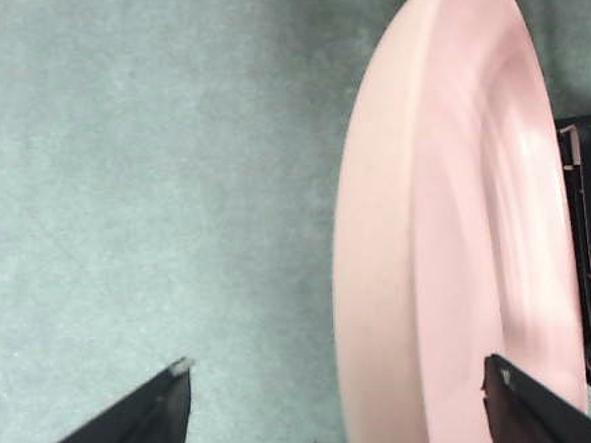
To be level with the pink plate @ (485, 202), the gripper must still advance 12 centimeters.
Measured sideways from the fingers, the position of the pink plate @ (485, 202) is 5 centimeters right.
